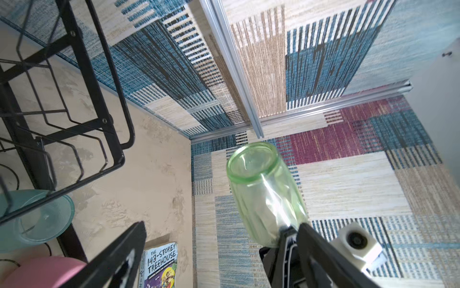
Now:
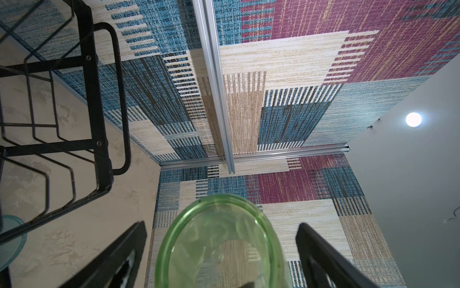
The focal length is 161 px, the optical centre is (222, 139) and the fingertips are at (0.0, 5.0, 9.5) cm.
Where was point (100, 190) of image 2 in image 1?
[114, 164]
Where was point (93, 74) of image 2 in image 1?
[81, 51]
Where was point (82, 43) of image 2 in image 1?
[63, 18]
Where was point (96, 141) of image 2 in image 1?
[102, 119]
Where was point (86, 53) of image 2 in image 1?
[69, 29]
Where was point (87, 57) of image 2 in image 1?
[72, 33]
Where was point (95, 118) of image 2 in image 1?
[96, 97]
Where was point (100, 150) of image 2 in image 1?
[107, 127]
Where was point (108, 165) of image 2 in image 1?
[116, 140]
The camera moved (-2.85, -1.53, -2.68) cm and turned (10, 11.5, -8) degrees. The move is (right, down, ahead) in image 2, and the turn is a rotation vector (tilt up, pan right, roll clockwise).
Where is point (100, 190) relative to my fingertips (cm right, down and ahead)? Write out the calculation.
Match in image 1: (114, 164)
Lens distortion: small
Corrected for the turn = (114, 164) rotated by (-10, -11.5, 8) degrees = (48, 180)
Parallax in x = 48 - 100 = -52 px
Pixels from centre = 48 - 222 = -174 px
Depth = (focal length · move right - pixels from centre · move ahead) / parallax = (161 · (-2.85) - (-174) · (-2.68)) / (-52) = (-458.85 - 466.32) / (-52) = -925.17 / (-52) = 17.8 cm
Right of the camera ≈ -13.5 cm
Down from the camera ≈ 5.2 cm
Offset = (right, down, depth) - fingertips = (-13.5, 5.2, 17.8) - (0.0, 5.0, 9.5) = (-13.5, 0.2, 8.3) cm
Between the fingers? no
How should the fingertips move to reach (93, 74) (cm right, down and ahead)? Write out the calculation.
Match in image 1: (81, 51)
Lens distortion: small
Corrected for the turn = (81, 51) rotated by (-10, -11.5, 8) degrees = (45, 48)
Parallax in x = 45 - 93 = -48 px
Pixels from centre = 45 - 222 = -177 px
Depth = (focal length · move right - pixels from centre · move ahead) / parallax = (161 · (-2.85) - (-177) · (-2.68)) / (-48) = (-458.85 - 474.36) / (-48) = -933.21 / (-48) = 19.4 cm
Right of the camera ≈ -15.5 cm
Down from the camera ≈ -7.3 cm
Offset = (right, down, depth) - fingertips = (-15.5, -7.3, 19.4) - (0.0, 5.0, 9.5) = (-15.5, -12.3, 9.9) cm
Between the fingers? no
